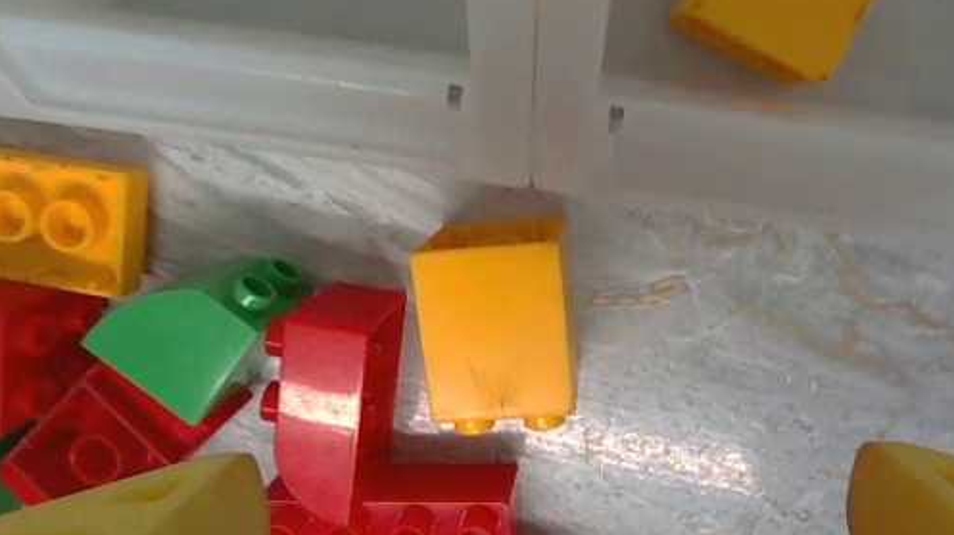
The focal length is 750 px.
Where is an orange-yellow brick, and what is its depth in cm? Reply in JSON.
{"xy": [45, 221], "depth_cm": 18.1}
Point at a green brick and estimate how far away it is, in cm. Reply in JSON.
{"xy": [183, 342], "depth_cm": 16.4}
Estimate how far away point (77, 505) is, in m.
0.076
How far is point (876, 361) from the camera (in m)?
0.185
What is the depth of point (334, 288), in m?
0.186
